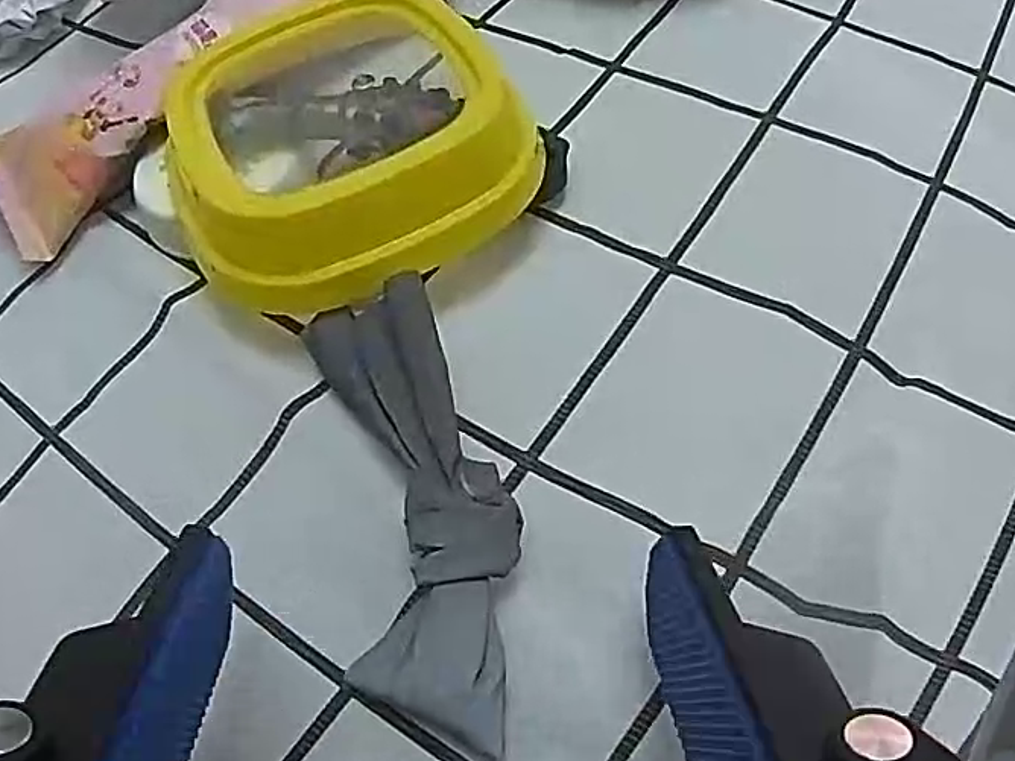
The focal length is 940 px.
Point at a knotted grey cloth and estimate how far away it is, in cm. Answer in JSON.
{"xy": [436, 669], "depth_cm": 13.1}
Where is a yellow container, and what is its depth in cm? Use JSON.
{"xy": [353, 140], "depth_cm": 16.8}
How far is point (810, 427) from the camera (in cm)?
14.5
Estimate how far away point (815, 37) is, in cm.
20.3
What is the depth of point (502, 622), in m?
0.135
